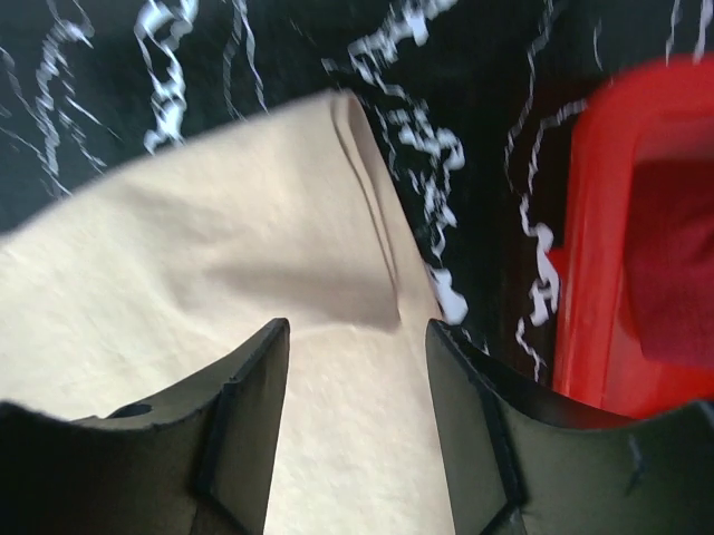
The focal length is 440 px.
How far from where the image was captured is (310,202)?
22.3 centimetres

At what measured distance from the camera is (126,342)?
0.277m

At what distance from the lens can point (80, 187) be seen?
24.3 centimetres

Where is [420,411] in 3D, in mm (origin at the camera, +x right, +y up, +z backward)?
(35, -83, -260)

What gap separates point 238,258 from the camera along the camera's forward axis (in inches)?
9.51

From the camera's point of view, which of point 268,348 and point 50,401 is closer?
point 268,348

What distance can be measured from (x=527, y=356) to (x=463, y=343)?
136mm

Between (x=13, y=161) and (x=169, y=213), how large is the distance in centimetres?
9.6

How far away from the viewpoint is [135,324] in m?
0.270

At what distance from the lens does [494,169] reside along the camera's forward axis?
20.5cm

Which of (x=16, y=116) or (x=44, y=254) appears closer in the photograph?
(x=16, y=116)

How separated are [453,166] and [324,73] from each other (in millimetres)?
74

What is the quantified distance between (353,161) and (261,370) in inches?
5.16

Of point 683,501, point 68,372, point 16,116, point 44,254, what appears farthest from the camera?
point 68,372

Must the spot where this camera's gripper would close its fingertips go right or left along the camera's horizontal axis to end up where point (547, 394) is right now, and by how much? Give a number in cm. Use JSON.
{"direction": "right", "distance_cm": 3.8}

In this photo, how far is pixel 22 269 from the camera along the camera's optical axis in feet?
0.876

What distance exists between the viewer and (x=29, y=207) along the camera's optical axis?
0.829ft

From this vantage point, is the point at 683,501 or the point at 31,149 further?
the point at 31,149

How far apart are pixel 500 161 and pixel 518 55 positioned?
45mm

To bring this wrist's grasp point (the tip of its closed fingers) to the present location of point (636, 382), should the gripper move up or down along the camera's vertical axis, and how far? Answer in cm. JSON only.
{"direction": "down", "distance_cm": 4.0}

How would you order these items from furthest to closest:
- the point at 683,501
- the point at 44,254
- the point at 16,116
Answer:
the point at 44,254 → the point at 16,116 → the point at 683,501

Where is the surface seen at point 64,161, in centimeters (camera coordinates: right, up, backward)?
(-16.4, 6.1, -23.8)

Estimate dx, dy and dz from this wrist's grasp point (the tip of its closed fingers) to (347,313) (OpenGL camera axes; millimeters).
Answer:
(-6, -3, -84)

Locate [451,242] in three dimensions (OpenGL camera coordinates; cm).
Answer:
(4.5, 1.5, -22.1)

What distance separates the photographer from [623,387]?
0.764 feet

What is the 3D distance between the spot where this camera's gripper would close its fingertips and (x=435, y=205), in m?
0.093

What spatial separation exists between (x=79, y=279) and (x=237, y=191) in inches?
4.80
